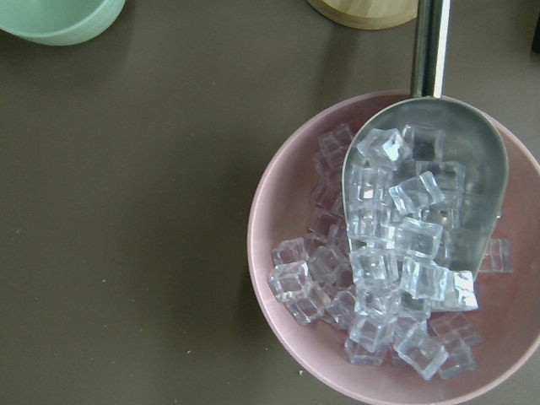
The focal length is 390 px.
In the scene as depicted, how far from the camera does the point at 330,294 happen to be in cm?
28.9

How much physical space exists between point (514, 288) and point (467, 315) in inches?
1.52

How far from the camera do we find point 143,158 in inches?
13.97

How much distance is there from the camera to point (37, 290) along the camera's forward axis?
0.349 m

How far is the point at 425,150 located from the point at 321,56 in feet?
0.498

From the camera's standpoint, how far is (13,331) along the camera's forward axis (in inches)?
13.64

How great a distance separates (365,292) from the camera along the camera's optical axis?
0.840 feet

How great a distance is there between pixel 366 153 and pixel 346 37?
0.520 feet

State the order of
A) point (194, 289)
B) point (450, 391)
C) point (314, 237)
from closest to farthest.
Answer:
point (450, 391)
point (314, 237)
point (194, 289)

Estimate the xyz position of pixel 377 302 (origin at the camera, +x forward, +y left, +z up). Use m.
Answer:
(0.257, -0.070, -0.067)

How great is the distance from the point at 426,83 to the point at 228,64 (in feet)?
0.627

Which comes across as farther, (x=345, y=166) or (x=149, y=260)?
(x=149, y=260)

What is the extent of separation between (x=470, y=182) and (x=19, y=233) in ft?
1.224

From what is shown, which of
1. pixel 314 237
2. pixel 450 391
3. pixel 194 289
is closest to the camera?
pixel 450 391

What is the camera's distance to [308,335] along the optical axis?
0.919 feet

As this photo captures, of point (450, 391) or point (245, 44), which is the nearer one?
point (450, 391)

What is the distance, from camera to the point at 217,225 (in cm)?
34.7

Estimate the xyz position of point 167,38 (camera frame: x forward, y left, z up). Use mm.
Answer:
(364, 97, 152)

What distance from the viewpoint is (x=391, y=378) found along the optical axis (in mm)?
264

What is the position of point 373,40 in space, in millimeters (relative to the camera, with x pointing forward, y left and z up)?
(357, -93, 147)

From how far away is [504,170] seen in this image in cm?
23.4

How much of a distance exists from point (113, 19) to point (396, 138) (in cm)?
26.4
